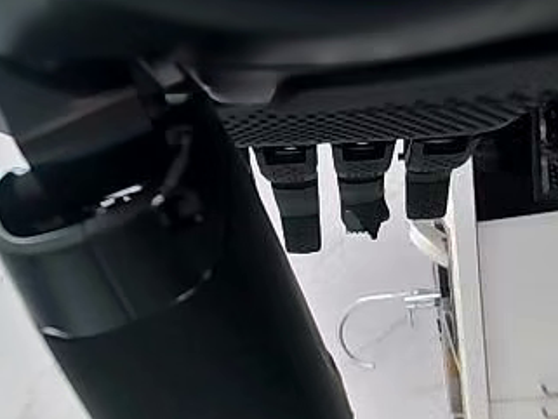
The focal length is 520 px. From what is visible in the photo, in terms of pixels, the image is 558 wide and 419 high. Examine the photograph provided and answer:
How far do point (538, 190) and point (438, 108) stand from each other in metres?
1.006

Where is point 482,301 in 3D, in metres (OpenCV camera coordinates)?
(0.403, 0.183, 1.010)

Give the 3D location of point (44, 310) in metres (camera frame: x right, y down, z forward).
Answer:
(-0.027, 0.012, 0.060)

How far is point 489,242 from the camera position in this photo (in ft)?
3.256

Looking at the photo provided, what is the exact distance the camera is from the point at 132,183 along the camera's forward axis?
0.192ft

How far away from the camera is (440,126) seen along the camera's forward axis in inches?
2.74

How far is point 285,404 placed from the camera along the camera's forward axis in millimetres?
70

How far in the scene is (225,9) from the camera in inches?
1.77

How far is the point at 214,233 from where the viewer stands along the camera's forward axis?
0.061 metres

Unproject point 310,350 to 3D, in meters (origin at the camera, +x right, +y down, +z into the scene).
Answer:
(0.005, 0.020, 0.074)

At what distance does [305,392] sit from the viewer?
7.1cm

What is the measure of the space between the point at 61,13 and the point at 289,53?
0.019 metres

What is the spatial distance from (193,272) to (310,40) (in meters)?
0.029

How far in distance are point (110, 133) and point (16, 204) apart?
14 mm

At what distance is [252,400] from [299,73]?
42 millimetres

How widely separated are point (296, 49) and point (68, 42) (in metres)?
0.020

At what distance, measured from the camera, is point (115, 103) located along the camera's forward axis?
0.054 meters

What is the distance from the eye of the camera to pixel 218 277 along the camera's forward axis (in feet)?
0.204
